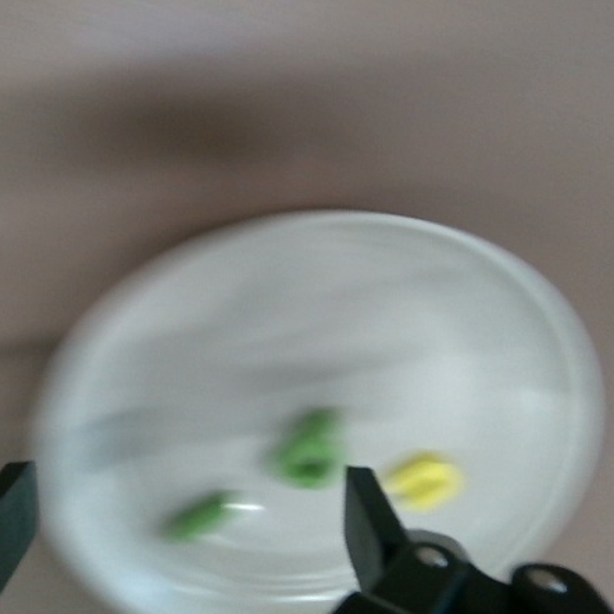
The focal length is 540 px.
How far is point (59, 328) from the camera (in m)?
0.196
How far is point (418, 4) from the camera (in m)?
0.162
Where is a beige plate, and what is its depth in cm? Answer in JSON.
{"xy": [506, 309], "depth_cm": 18.7}
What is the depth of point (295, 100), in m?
0.171
